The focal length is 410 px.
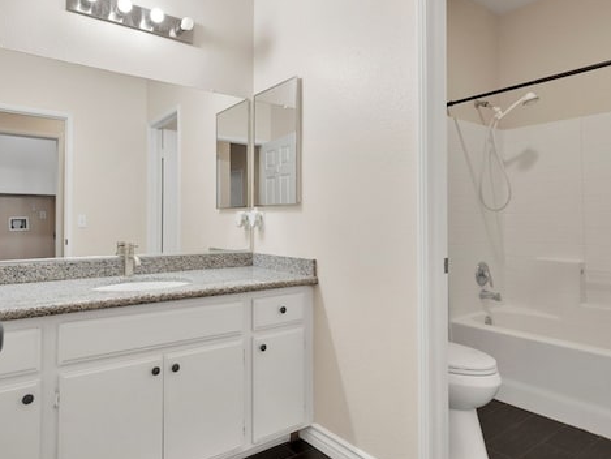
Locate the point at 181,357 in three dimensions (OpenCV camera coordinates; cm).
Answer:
(-50, 51, 162)

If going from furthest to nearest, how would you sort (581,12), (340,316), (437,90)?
(581,12) → (340,316) → (437,90)

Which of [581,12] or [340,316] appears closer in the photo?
[340,316]

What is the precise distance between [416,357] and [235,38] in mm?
1998

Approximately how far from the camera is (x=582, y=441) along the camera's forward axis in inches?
88.0

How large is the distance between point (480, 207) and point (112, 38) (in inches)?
104

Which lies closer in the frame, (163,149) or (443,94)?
(443,94)

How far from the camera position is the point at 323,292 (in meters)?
2.07

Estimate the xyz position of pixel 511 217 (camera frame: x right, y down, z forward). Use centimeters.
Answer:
(153, -10, 325)

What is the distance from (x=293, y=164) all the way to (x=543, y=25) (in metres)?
2.22

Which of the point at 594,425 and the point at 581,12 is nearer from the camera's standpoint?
the point at 594,425

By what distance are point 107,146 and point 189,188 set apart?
0.51m

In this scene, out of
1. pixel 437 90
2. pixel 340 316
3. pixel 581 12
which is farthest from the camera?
pixel 581 12

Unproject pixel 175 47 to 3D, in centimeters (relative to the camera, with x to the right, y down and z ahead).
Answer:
(-72, -100, 216)

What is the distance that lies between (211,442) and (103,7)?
82.0 inches

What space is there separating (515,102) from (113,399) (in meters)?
3.19

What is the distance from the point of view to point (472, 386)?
1.93 m

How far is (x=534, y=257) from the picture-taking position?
3.15 metres

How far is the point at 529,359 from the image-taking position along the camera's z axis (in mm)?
2581

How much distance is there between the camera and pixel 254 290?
1.84m

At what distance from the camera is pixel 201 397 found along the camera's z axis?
5.52ft

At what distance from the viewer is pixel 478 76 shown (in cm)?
306

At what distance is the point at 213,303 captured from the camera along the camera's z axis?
172 cm
